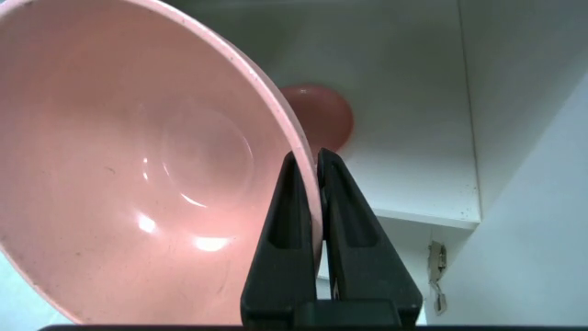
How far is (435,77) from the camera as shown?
41.9 cm

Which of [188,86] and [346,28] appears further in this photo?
[346,28]

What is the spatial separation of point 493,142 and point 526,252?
11.9 centimetres

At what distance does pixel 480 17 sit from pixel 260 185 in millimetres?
420

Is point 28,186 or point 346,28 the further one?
point 346,28

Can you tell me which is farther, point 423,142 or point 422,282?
point 422,282

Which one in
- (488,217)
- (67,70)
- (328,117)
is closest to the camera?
(67,70)

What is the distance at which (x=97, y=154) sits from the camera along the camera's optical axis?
0.160 m

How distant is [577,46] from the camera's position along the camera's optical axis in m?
0.171

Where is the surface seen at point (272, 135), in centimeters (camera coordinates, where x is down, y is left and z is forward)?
(-1.4, 0.8, 13.3)

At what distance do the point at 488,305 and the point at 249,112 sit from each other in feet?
0.948

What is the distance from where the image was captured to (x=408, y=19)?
51.2 cm

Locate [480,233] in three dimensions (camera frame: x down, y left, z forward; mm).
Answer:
(67, -189, 294)

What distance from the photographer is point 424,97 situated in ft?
1.318

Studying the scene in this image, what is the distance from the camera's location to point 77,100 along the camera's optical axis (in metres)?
0.146

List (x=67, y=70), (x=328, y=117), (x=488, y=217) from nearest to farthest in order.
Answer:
(x=67, y=70)
(x=488, y=217)
(x=328, y=117)

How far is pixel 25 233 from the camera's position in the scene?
0.455 feet

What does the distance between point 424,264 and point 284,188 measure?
0.517 metres

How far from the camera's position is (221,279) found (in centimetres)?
15.1

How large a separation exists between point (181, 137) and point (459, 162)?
301 mm

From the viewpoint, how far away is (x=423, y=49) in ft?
1.516

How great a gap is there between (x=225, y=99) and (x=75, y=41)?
64 mm

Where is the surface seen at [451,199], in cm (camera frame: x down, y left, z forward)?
(3.4, -16.9, 31.1)
